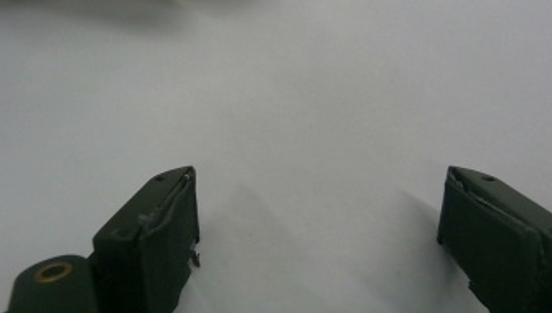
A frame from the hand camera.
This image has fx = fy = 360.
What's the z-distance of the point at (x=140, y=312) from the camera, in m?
0.063 metres.
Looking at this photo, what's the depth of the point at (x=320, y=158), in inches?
4.6 inches.
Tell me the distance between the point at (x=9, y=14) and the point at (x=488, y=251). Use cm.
20.0 centimetres.
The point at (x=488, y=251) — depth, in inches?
2.7 inches.
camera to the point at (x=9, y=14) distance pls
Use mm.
161 millimetres.
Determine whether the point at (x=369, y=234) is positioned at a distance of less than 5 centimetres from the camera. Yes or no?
No.
